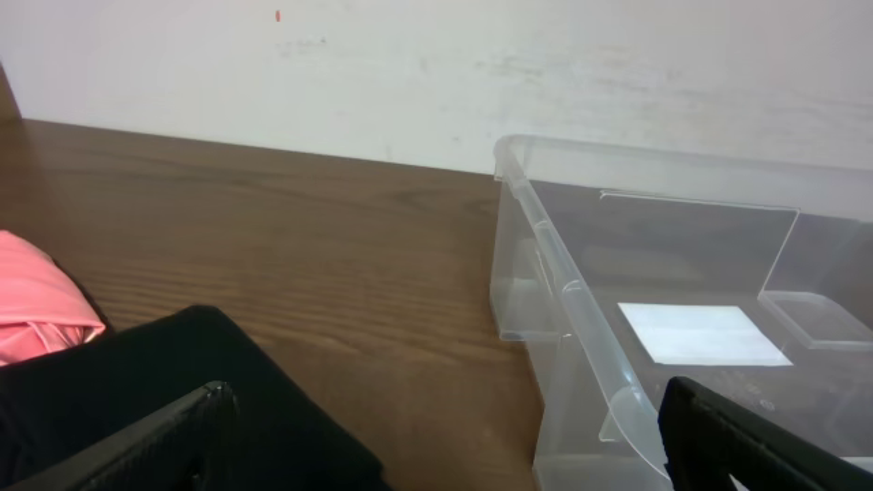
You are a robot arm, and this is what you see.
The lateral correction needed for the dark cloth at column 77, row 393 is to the left.
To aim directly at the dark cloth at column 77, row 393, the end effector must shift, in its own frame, down.
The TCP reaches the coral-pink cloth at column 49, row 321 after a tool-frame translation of 24 cm left, 9 cm down and 15 cm forward.
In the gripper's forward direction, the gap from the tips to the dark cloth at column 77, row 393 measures 9 cm.
